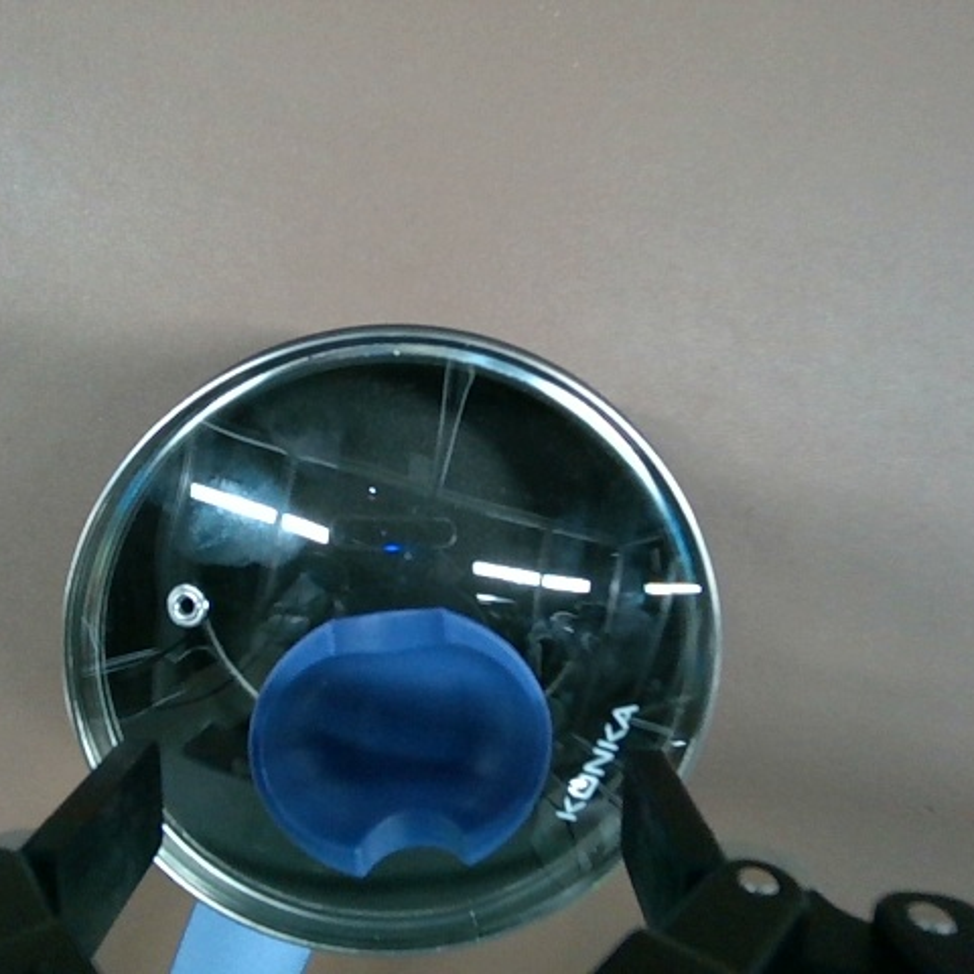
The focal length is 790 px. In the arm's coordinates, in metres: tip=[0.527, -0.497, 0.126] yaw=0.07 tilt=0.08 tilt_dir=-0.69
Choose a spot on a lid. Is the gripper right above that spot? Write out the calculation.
Lid: pixel (392, 589)
Spot straight below the gripper: (393, 790)
Gap right in the picture: about 0.000 m
Gap up in the picture: about 0.027 m
Picture right, in the arm's axes = (cos(yaw), sin(yaw)) = (cos(0.07), sin(0.07)) = (0.998, 0.070)
Picture up, in the arm's axes = (-sin(yaw), cos(yaw)) = (-0.070, 0.998)
Move = gap right * picture right + gap up * picture up = 0.000 * (0.998, 0.070) + 0.027 * (-0.070, 0.998) = (-0.002, 0.027) m
New position = tip + move = (0.527, -0.497) + (-0.002, 0.027) = (0.525, -0.470) m
Length of the move = sqrt((-0.002)^2 + 0.027^2) = 0.027 m
Lined up (within 0.02 m)? 0.027 >= 0.02, so no
